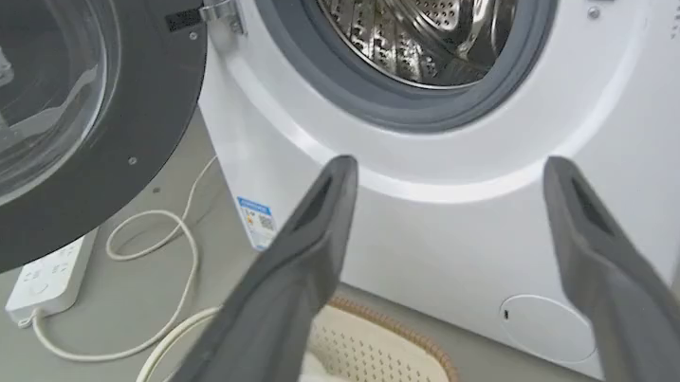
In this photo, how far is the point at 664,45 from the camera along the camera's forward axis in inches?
10.90

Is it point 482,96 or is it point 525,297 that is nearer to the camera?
point 482,96

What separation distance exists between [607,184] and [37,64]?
0.523 meters

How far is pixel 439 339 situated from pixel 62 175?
47.9cm

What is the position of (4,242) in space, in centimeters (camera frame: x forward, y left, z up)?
(52.3, 32.3, -4.7)

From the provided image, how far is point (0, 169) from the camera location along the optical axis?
1.610 ft

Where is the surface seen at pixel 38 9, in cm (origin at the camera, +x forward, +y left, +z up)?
(44.7, 26.4, 16.2)

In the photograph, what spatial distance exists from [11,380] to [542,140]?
2.605ft

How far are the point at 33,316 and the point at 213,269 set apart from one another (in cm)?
27.3

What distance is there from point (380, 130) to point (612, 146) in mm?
252

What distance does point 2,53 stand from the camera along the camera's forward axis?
0.450m

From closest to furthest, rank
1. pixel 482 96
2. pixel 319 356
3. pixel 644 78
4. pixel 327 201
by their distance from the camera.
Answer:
pixel 327 201 < pixel 644 78 < pixel 482 96 < pixel 319 356

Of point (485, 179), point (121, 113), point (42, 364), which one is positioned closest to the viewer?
point (485, 179)

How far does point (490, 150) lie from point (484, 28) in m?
0.385

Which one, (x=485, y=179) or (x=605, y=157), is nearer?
(x=605, y=157)

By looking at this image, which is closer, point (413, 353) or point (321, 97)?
point (413, 353)

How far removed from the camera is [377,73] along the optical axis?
22.19 inches

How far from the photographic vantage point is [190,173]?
1.135 metres

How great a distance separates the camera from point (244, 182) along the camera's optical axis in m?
0.723

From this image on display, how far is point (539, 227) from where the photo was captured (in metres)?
0.440

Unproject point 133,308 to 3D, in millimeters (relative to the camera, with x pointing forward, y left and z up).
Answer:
(822, 316, -181)

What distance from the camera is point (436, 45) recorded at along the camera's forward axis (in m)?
0.804

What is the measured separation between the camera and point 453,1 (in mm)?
744
